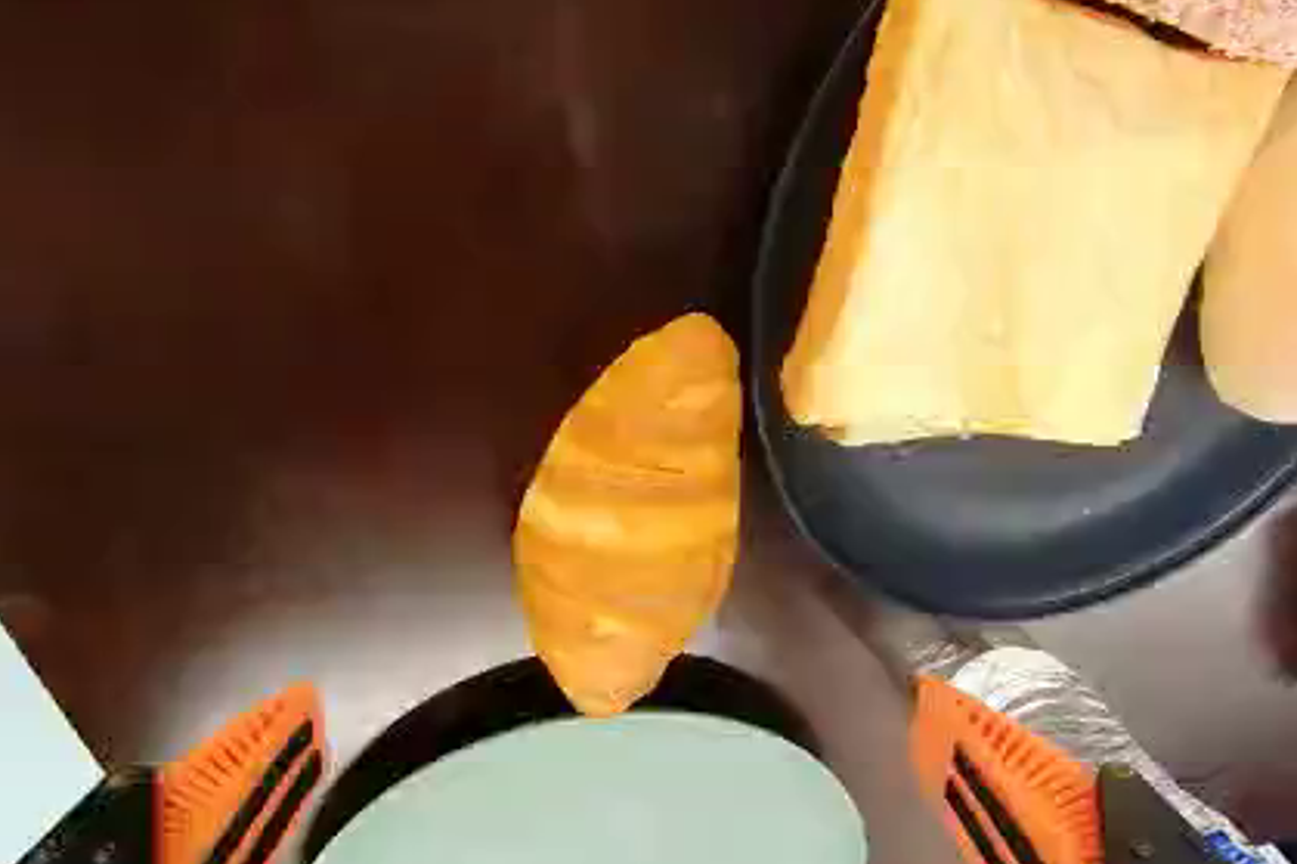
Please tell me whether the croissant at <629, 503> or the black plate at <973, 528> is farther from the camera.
the black plate
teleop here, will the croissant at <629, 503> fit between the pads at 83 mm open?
yep
